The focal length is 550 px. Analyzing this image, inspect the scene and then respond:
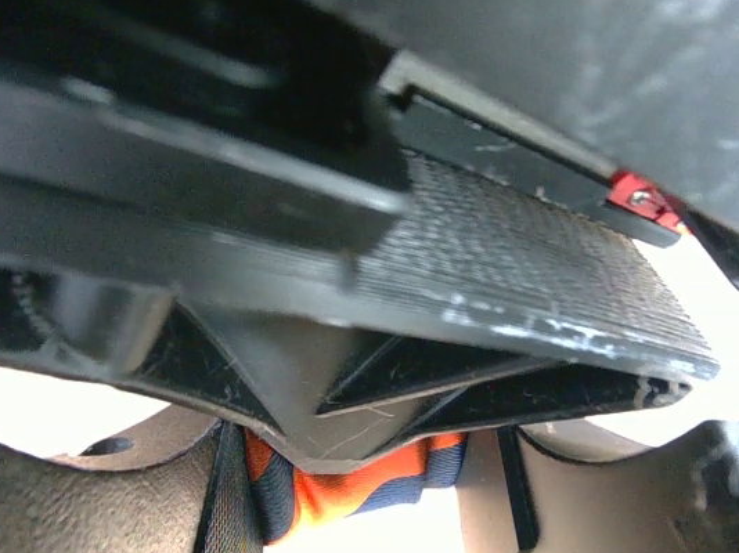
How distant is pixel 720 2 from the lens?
2.3 centimetres

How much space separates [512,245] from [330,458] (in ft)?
0.214

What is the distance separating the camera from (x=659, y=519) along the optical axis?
0.121 feet

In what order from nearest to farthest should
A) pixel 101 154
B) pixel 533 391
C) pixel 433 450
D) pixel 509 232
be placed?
pixel 101 154 → pixel 509 232 → pixel 533 391 → pixel 433 450

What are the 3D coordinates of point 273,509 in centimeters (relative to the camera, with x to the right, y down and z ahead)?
(-1.7, 4.1, 9.7)

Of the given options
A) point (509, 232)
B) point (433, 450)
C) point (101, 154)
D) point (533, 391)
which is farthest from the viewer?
point (433, 450)

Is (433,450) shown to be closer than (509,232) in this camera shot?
No

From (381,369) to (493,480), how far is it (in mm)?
21

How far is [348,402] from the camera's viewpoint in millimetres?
80

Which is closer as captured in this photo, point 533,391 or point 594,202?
point 594,202

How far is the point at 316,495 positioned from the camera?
0.377 feet

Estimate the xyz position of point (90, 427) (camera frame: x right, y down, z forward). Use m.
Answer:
(-0.075, 0.041, 0.146)

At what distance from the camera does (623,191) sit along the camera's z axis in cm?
5.4

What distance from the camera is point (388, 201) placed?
3.0 centimetres

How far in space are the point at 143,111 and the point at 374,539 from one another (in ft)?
0.533

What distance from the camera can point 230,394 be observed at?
6.6 centimetres

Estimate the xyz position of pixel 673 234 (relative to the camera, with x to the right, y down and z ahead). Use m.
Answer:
(0.035, -0.005, 0.062)

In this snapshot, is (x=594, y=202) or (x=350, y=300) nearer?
(x=350, y=300)

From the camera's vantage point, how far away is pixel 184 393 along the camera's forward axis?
2.17 inches

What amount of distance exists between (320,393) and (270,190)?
5.9cm

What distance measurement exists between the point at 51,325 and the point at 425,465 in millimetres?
97

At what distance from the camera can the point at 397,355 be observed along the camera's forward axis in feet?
0.244

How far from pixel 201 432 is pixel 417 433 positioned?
1.42 inches
